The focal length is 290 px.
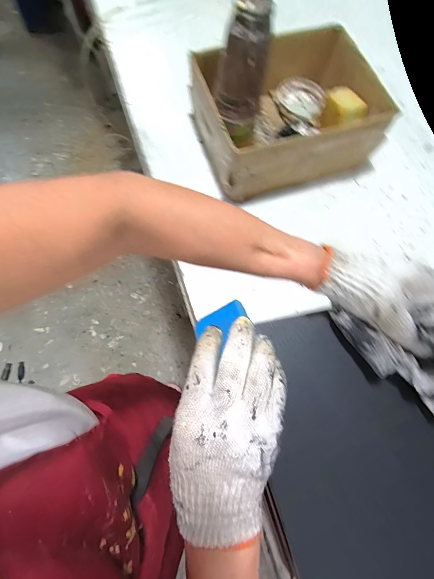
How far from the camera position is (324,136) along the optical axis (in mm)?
486

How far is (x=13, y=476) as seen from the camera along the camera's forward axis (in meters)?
0.17

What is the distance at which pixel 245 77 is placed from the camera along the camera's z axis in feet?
1.52

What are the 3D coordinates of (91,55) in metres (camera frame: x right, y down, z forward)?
(-0.679, -1.268, 1.575)

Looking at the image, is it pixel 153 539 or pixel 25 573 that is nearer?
pixel 25 573

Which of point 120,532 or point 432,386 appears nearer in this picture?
point 432,386

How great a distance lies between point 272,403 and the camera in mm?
205

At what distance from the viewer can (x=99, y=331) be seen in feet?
4.34

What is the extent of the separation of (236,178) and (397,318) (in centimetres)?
37.6

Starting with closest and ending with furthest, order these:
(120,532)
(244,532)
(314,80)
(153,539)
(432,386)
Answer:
1. (244,532)
2. (432,386)
3. (120,532)
4. (153,539)
5. (314,80)

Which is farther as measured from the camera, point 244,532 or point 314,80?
point 314,80

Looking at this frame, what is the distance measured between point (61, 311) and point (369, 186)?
1.32 metres

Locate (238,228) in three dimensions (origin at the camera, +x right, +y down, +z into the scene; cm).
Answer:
(1.9, -5.3, 25.0)

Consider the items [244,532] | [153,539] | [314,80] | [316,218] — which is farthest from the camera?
[314,80]

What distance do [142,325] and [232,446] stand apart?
3.908 ft

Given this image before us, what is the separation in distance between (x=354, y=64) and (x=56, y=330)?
1.40 m

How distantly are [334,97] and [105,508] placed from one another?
2.275ft

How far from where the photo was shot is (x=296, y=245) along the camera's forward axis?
271 millimetres

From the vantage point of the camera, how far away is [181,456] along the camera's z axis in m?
0.20

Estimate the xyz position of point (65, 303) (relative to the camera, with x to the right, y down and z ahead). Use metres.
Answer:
(-0.712, 0.065, 1.361)

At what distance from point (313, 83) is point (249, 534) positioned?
2.540 ft

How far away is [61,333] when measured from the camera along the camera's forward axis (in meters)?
1.32

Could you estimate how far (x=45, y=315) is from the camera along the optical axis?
1.34m
